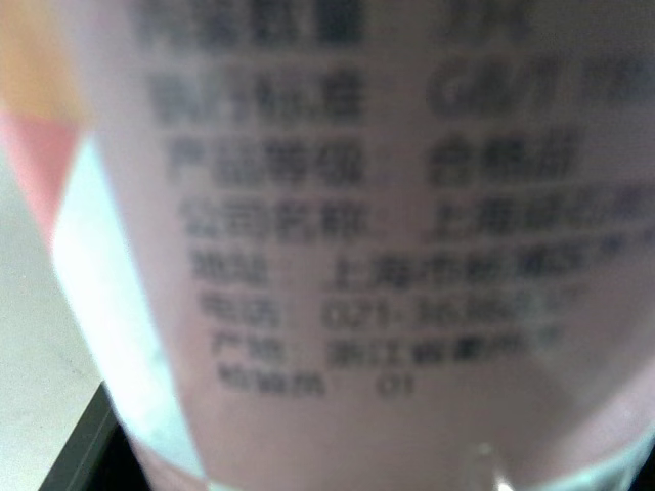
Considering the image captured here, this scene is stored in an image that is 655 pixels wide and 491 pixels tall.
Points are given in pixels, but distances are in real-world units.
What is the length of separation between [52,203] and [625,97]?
0.11 meters

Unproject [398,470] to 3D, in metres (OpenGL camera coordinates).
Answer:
(0.012, -0.038, -0.068)

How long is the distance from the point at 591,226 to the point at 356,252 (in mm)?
36

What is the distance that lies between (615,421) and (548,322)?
0.05 metres

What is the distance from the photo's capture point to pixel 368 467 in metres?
0.07

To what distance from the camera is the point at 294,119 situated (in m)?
0.05

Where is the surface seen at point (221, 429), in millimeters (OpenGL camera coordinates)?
(-17, -30, -65)

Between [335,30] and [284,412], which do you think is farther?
[284,412]

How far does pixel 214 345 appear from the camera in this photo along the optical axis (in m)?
0.06

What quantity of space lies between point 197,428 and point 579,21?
0.07 metres

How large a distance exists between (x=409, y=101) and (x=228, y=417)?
5.4 centimetres

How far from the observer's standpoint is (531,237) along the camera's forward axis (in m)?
0.05

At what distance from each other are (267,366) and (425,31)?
0.153 ft

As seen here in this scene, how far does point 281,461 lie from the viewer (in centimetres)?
7.0

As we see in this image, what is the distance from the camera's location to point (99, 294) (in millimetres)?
62

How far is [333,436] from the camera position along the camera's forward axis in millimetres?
70

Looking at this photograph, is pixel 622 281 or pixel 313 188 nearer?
pixel 313 188

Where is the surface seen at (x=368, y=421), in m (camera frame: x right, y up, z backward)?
(0.007, -0.029, -0.066)

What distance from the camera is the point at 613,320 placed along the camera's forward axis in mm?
82

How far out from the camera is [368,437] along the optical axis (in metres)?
0.07

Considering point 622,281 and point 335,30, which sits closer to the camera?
point 335,30
